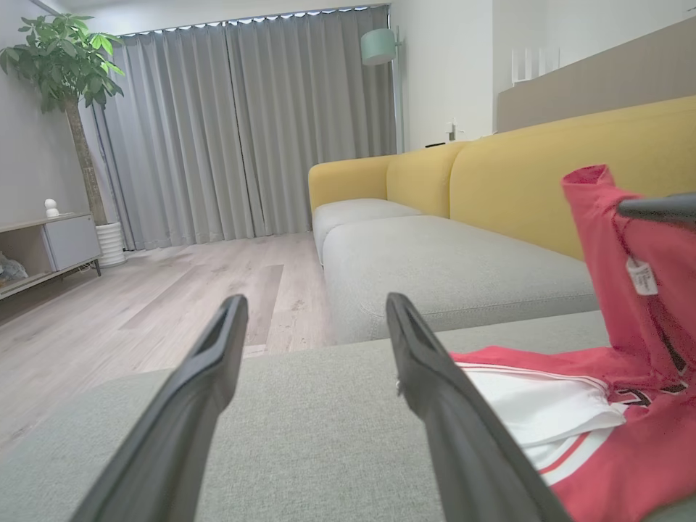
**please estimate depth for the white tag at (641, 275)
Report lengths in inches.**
9.7 in.

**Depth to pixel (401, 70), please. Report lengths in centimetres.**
318.3 cm.

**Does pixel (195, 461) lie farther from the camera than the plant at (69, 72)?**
No.

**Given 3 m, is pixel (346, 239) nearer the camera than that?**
Yes.

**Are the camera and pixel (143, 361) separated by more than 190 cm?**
No.

